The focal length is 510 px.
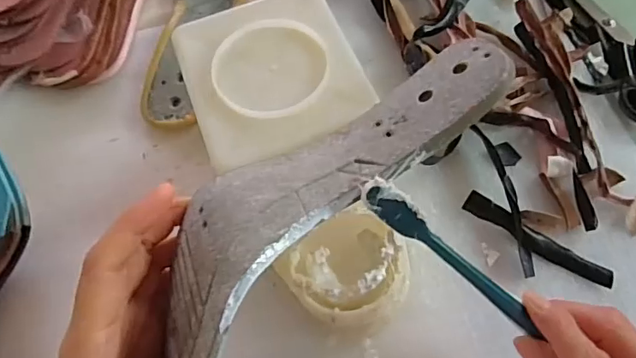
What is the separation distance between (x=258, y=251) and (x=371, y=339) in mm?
153

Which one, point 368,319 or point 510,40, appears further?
point 510,40

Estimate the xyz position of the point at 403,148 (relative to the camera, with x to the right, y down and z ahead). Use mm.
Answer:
(41, -14, 234)

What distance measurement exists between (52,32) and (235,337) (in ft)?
0.951

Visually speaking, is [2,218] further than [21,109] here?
No

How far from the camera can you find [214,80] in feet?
0.962

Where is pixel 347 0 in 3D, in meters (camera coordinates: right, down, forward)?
(0.029, -0.163, 0.455)

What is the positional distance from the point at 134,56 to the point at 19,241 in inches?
6.86

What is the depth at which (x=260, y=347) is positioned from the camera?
336mm

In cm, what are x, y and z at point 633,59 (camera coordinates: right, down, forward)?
(26.8, -10.1, 40.2)

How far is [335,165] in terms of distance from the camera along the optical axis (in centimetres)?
24.2

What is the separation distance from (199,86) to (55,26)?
216mm

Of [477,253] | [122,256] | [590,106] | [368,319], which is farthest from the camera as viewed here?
[590,106]

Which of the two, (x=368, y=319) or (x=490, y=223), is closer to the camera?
(x=368, y=319)

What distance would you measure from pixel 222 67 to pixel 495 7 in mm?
271

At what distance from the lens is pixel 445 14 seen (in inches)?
16.41

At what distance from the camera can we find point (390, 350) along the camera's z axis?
12.99 inches

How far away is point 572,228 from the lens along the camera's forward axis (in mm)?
344

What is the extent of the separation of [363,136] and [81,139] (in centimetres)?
26.2

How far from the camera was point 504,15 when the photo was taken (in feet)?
1.407

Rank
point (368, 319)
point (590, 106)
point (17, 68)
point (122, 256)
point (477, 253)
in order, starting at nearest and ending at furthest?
point (122, 256)
point (368, 319)
point (477, 253)
point (590, 106)
point (17, 68)

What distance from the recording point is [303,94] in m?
0.288

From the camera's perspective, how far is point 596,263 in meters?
0.333
